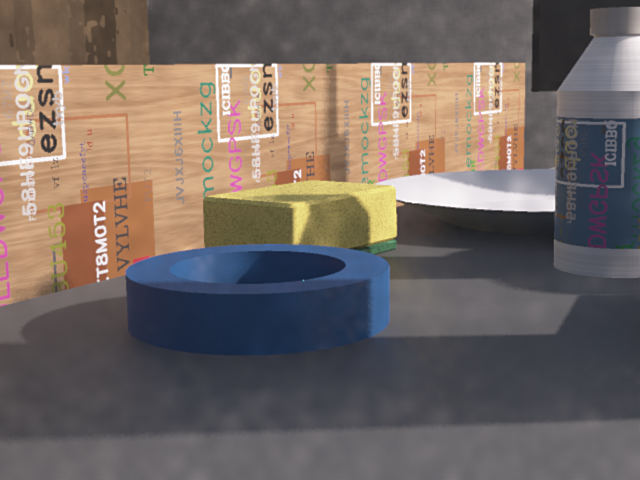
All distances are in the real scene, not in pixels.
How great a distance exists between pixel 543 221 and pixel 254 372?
1.028 ft

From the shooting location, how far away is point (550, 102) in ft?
11.973

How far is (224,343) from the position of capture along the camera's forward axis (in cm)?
39.2

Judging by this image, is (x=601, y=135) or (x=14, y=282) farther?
(x=14, y=282)

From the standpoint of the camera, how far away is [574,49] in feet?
4.081

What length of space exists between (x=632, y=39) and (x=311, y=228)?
191 mm

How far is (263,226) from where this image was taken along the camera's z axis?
1.796ft

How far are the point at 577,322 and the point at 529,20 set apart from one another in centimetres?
336.5

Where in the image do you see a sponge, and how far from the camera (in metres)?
[304, 216], 0.542 metres

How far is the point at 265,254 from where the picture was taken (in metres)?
0.481

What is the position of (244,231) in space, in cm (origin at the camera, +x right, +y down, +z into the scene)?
(-4.1, -0.5, 55.6)

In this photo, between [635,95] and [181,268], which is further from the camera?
[635,95]

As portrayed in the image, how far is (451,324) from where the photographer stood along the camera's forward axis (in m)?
0.435

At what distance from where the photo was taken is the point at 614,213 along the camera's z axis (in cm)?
52.0

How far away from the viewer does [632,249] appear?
52.2 cm

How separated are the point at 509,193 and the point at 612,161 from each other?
30.3cm

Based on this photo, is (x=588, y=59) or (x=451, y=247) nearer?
(x=588, y=59)

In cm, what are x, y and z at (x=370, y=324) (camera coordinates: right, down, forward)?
(2.0, 3.4, 41.6)
